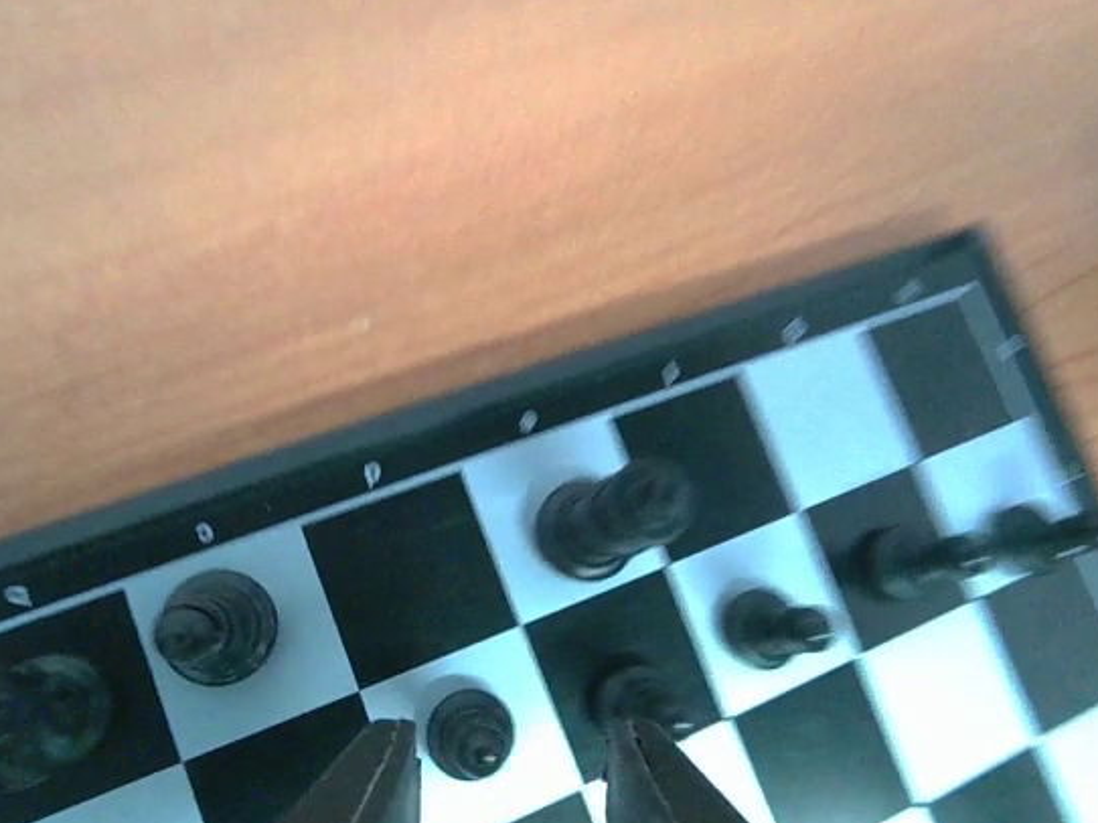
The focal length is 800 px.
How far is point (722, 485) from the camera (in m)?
0.161
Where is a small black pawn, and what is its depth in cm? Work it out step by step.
Location: (473, 728)
Edge pixels: (469, 690), (469, 779)
Size in pixels = 779 - 690 = 89 px
True size ~ 1.5 cm
Distance = focal length * true size / size in pixels = 800 * 1.5 / 89 = 13.5 cm
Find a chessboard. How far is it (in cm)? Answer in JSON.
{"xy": [945, 755], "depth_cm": 16.0}
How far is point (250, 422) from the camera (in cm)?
16.2
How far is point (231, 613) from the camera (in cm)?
12.2
